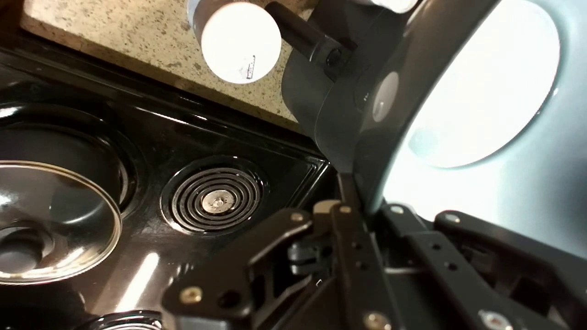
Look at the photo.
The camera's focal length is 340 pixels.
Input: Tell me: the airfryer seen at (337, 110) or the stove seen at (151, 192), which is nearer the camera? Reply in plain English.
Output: The airfryer is the nearer one.
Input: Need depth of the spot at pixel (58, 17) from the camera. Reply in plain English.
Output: Close to 40.6 centimeters.
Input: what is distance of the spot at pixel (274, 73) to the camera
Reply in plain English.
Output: It's 54.9 centimeters away.
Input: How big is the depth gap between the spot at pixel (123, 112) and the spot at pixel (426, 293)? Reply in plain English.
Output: 36.0 centimeters, approximately.
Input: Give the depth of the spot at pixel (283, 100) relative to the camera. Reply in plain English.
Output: About 55.4 centimeters from the camera.
